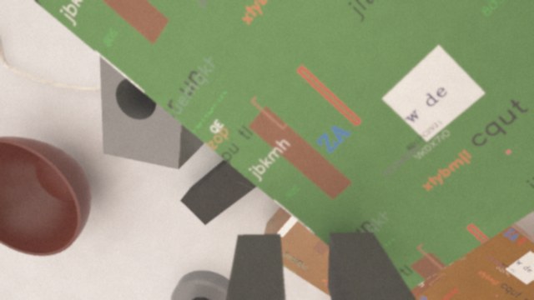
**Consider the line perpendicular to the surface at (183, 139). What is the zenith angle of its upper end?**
88°.

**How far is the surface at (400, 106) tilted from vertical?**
90°.

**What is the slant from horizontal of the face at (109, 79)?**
0°.

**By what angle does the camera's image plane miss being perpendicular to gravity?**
22°.

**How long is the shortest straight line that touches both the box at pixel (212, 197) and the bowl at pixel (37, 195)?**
9.5 cm.

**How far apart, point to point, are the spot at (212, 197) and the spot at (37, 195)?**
22.9 cm.

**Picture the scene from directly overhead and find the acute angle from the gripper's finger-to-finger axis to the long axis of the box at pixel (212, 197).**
40°.

